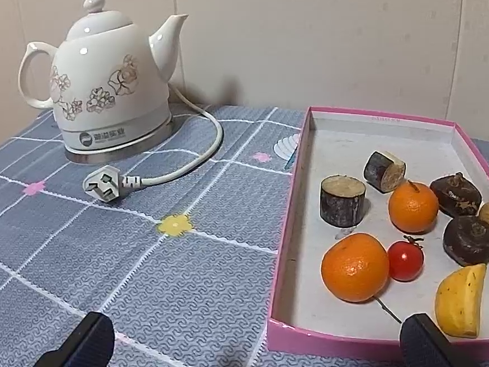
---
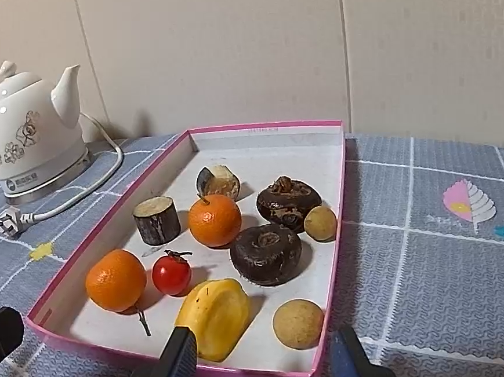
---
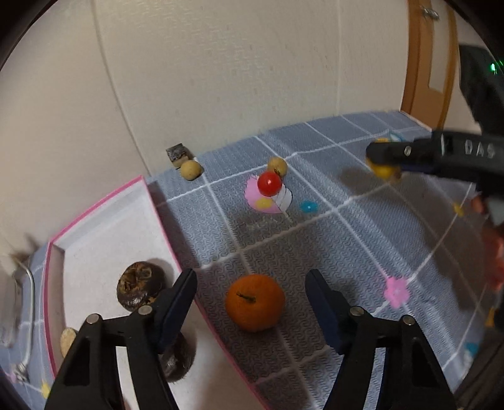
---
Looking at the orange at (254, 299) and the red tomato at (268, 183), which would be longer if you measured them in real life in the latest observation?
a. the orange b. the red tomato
a
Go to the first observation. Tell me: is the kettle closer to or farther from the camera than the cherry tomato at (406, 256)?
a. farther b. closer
a
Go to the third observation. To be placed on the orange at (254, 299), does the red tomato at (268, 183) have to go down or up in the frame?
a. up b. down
b
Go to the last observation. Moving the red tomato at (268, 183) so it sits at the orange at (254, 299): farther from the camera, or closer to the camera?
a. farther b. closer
b
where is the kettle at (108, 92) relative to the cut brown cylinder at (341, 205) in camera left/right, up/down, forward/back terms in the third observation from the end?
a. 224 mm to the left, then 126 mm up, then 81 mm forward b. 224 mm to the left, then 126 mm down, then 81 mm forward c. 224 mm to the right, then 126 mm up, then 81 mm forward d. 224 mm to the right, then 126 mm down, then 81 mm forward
a
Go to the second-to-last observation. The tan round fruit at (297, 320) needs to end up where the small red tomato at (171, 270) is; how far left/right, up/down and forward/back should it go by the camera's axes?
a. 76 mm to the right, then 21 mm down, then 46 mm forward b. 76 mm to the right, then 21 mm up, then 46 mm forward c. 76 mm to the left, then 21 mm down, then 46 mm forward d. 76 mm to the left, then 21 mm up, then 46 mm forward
d
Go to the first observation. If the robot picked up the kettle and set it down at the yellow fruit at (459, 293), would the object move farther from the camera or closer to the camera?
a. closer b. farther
a
